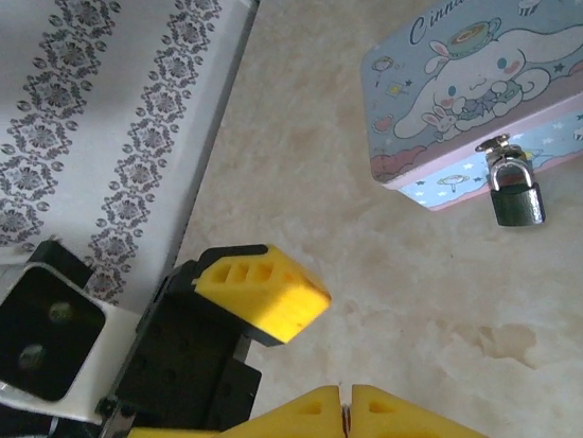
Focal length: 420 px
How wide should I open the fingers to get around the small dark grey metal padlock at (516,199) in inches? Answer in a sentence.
The small dark grey metal padlock at (516,199) has a width of 1.1 inches.
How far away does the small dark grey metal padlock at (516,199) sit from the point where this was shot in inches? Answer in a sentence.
From the lens, the small dark grey metal padlock at (516,199) is about 11.2 inches away.
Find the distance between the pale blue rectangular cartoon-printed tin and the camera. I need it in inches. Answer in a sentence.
From where the picture was taken, the pale blue rectangular cartoon-printed tin is about 9.6 inches away.
